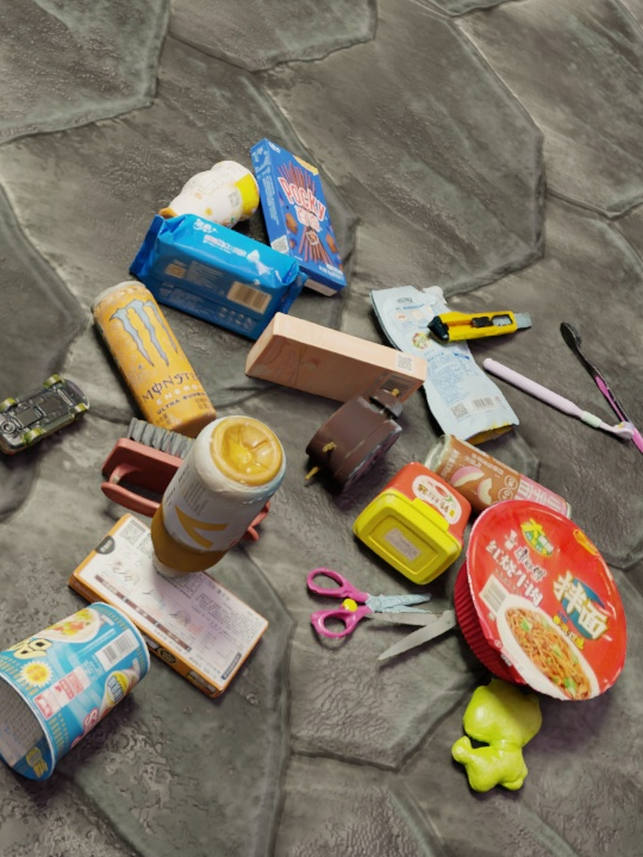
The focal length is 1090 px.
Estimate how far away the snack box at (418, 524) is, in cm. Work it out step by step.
Endpoints: (380, 491), (457, 558)
True size ~ 9.5 cm
Size in the image = sqrt((457 - 380)**2 + (558 - 491)**2) = 102 px
Distance = focal length * true size / size in the image = 1090 * 9.5 / 102 = 101.5 cm
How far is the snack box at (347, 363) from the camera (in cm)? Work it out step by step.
Endpoints: (255, 342), (420, 388)
True size ~ 16.5 cm
Size in the image = sqrt((420 - 255)**2 + (388 - 342)**2) = 171 px
Distance = focal length * true size / size in the image = 1090 * 16.5 / 171 = 105.2 cm
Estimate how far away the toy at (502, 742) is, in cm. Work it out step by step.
Endpoints: (515, 686), (477, 792)
True size ~ 10.1 cm
Size in the image = sqrt((515 - 477)**2 + (792 - 686)**2) = 113 px
Distance = focal length * true size / size in the image = 1090 * 10.1 / 113 = 97.4 cm
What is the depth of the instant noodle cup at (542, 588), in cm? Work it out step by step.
Endpoints: (540, 504), (542, 694)
True size ~ 17.5 cm
Size in the image = sqrt((542 - 540)**2 + (694 - 504)**2) = 190 px
Distance = focal length * true size / size in the image = 1090 * 17.5 / 190 = 100.4 cm
